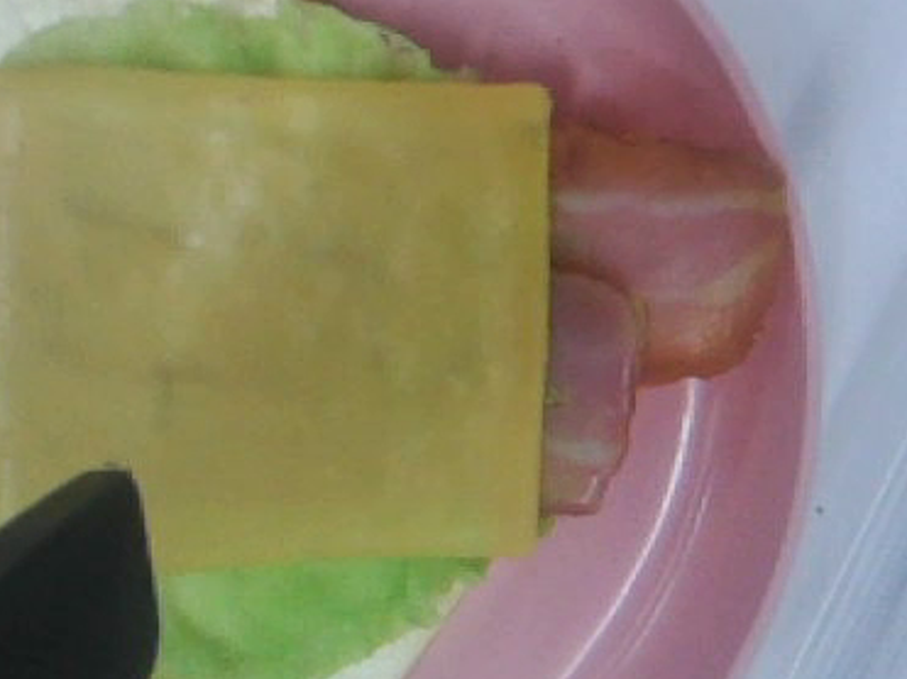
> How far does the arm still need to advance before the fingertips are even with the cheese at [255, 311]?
Estimated 7.1 centimetres.
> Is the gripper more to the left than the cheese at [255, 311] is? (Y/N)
N.
